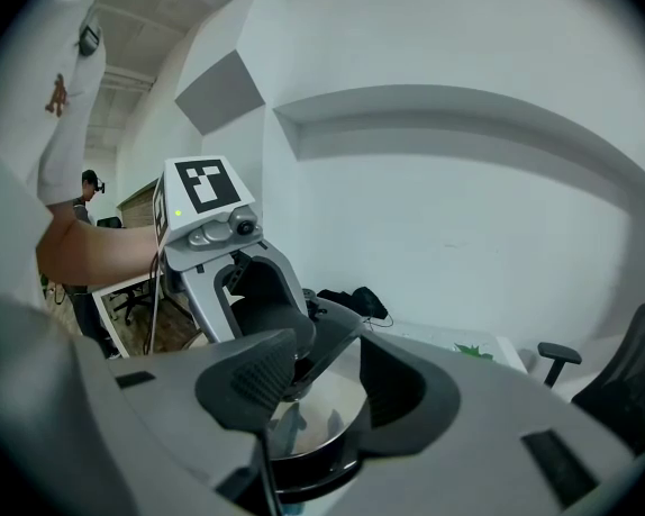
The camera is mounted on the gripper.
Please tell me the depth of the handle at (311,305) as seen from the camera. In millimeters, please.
Looks like 207 mm.

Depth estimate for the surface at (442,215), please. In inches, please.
It's 18.1 in away.

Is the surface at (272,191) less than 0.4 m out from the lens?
No.

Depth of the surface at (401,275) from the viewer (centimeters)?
56.4 cm.

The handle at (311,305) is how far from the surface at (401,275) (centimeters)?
The distance is about 46.1 cm.

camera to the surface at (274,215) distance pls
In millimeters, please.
Maybe 558 mm.

